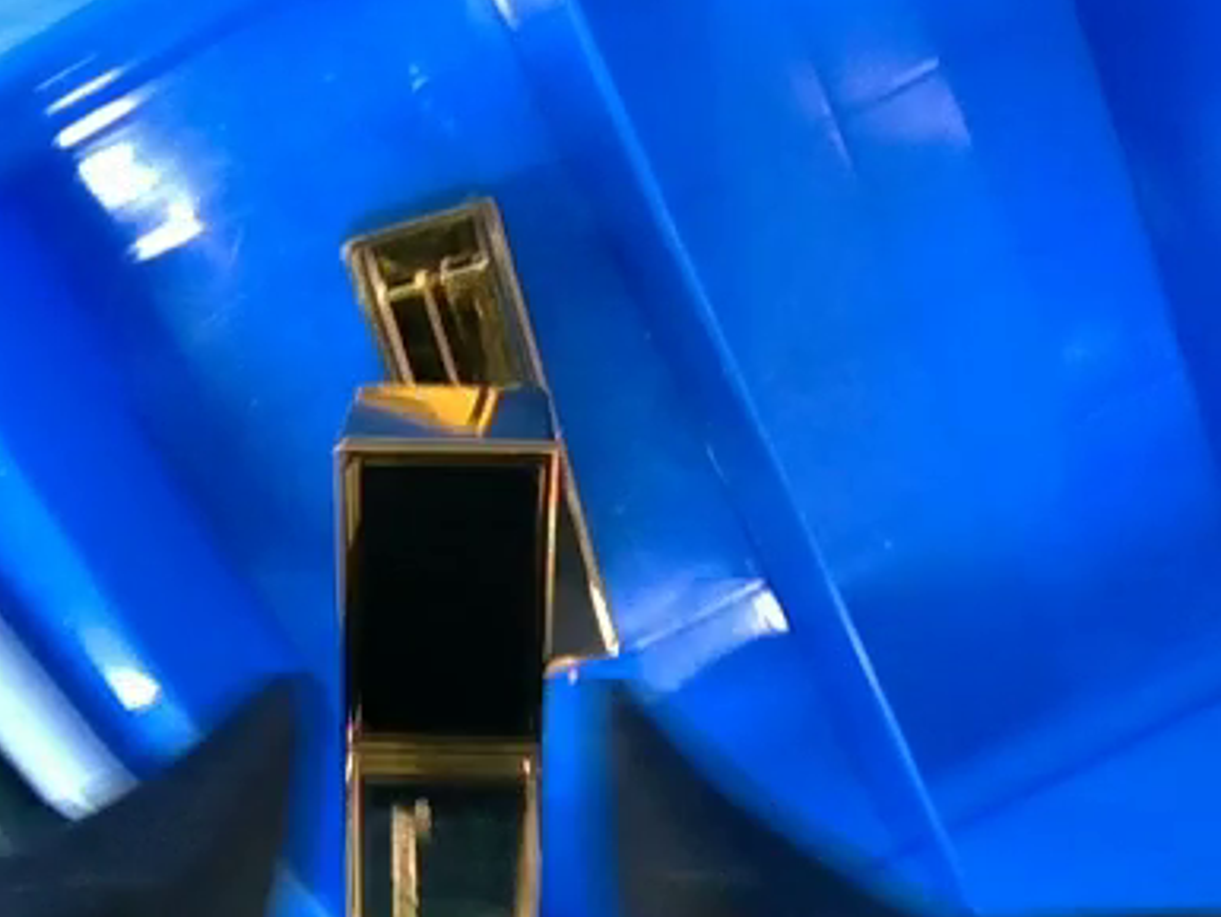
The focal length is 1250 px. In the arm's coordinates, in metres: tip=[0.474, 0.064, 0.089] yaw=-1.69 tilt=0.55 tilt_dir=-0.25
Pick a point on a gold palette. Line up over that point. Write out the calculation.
Gold palette: at (445, 633)
Where the gripper would land: (445, 702)
Offset right in the picture ≈ 0.000 m
Offset up in the picture ≈ 0.013 m
Picture right, in the arm's axes = (cos(yaw), sin(yaw)) = (cos(-1.69), sin(-1.69)) = (-0.119, -0.993)
Picture up, in the arm's axes = (-sin(yaw), cos(yaw)) = (0.993, -0.119)
Move = offset right × picture right + offset up × picture up = 0.000 × (-0.119, -0.993) + 0.013 × (0.993, -0.119) = (0.013, -0.002) m
Goal = tip + move = (0.474, 0.064) + (0.013, -0.002) = (0.487, 0.062) m
Length of the move = √(0.013² + (-0.002)²) = 0.013 m
Lined up to begin with (within 0.02 m)? 0.013 < 0.02, so yes
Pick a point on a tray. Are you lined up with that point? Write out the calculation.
Tray: at (1038, 268)
Where the gripper would land: (445, 702)
Offset right in the picture ≈ 0.101 m
Offset up in the picture ≈ 0.044 m
Picture right, in the arm's axes = (cos(yaw), sin(yaw)) = (cos(-1.69), sin(-1.69)) = (-0.119, -0.993)
Picture up, in the arm's axes = (-sin(yaw), cos(yaw)) = (0.993, -0.119)
Move = offset right × picture right + offset up × picture up = 0.101 × (-0.119, -0.993) + 0.044 × (0.993, -0.119) = (0.032, -0.106) m
Goal = tip + move = (0.474, 0.064) + (0.032, -0.106) = (0.506, -0.042) m
Length of the move = √(0.032² + (-0.106)²) = 0.111 m
Lined up (within 0.02 m)? 0.111 ≥ 0.02, so no
